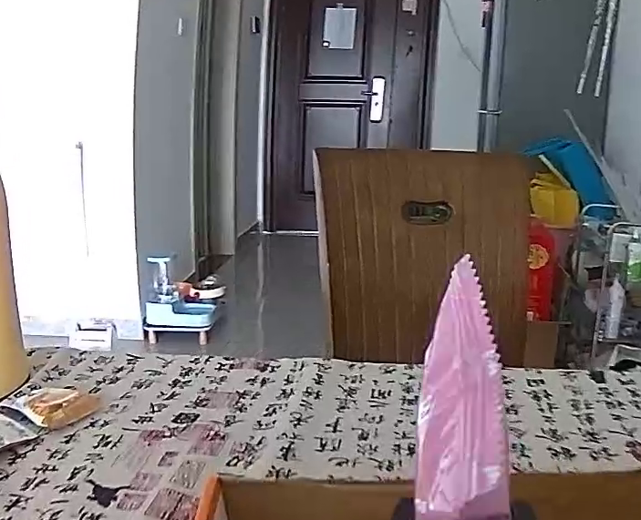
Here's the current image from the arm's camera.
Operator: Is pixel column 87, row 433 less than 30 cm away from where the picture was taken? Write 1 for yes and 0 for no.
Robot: 0
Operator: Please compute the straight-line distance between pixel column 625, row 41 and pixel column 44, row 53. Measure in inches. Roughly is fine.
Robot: 94
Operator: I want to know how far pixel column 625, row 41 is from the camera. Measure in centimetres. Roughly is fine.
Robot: 254
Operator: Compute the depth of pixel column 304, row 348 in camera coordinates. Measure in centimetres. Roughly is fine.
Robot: 271
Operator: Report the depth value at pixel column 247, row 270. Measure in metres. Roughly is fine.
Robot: 3.81
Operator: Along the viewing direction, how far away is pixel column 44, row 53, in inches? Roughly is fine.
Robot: 102
